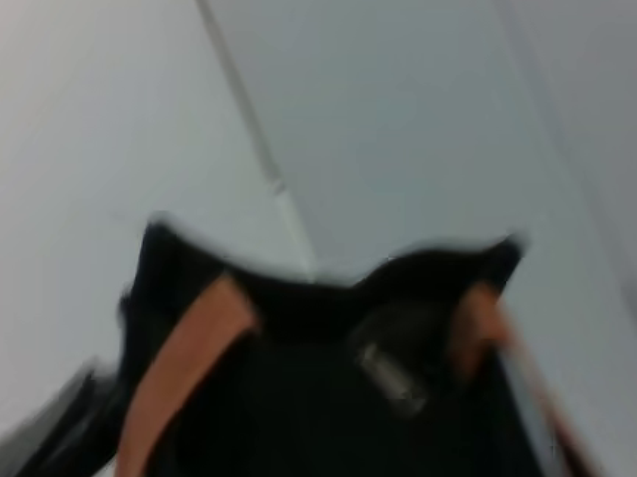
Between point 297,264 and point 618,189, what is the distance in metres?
0.41

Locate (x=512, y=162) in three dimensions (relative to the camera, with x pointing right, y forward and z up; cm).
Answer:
(13.9, 63.2, 5.4)

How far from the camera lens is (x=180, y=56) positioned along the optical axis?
88.7 centimetres

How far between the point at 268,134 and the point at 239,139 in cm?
3.7

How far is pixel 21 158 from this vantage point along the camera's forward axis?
81.0cm

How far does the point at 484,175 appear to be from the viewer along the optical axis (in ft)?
2.18

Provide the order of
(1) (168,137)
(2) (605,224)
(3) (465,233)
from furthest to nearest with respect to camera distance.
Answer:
(1) (168,137) → (3) (465,233) → (2) (605,224)

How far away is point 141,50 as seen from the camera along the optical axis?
0.87 meters

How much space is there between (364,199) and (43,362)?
1.026 ft

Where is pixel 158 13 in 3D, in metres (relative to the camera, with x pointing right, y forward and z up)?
(-0.156, 0.887, 0.220)

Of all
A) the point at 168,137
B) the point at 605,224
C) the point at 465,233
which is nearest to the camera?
the point at 605,224

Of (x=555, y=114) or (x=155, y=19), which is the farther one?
(x=155, y=19)

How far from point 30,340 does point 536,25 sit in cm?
49.6

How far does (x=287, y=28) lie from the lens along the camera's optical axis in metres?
0.82

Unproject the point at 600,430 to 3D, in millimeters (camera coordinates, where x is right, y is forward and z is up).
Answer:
(208, 648, -142)

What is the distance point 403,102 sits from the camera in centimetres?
71.6

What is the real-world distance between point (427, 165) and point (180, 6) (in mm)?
334

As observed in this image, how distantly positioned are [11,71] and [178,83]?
0.493 ft

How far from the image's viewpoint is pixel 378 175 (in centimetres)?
78.1

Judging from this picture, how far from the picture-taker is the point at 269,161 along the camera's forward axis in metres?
0.91

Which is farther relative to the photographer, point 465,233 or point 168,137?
point 168,137

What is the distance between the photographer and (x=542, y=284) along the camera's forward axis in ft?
2.13

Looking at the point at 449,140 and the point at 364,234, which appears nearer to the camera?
the point at 449,140
